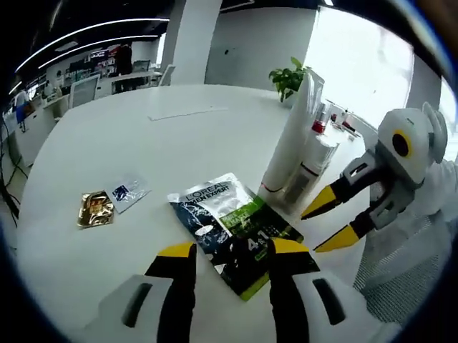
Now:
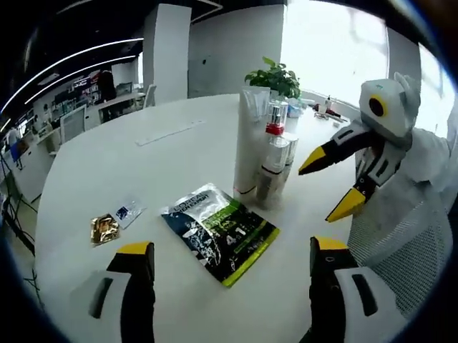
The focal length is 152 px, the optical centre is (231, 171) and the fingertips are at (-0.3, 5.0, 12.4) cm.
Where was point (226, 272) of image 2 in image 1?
[244, 283]
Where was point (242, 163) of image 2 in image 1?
[280, 158]
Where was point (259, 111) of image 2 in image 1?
[314, 103]
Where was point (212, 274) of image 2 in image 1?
[227, 284]
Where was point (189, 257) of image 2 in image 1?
[201, 260]
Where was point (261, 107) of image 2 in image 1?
[316, 100]
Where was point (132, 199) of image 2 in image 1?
[135, 178]
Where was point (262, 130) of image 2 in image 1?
[310, 125]
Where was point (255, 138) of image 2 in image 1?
[303, 133]
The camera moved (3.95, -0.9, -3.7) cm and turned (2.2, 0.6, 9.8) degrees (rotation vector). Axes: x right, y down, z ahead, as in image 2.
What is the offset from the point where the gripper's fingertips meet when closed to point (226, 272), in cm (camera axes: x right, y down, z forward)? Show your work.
Match in image 1: (244, 283)
Lens distortion: too large to triangulate
Depth by eye ≈ 15.9 cm
Right of the camera ≈ -0.7 cm
Down from the camera ≈ 12.7 cm
Offset = (right, down, depth) - fingertips = (-0.7, 12.7, 15.9) - (-0.3, 5.0, 12.4) = (-0.4, 7.7, 3.5) cm
Between the fingers? no
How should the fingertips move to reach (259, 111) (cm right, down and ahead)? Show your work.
Match in image 1: (314, 103)
Lens distortion: too large to triangulate
Depth by eye ≈ 17.4 cm
Right of the camera ≈ 3.4 cm
Down from the camera ≈ -7.4 cm
Offset = (right, down, depth) - fingertips = (3.4, -7.4, 17.4) - (-0.3, 5.0, 12.4) = (3.7, -12.4, 5.0) cm
Between the fingers? no
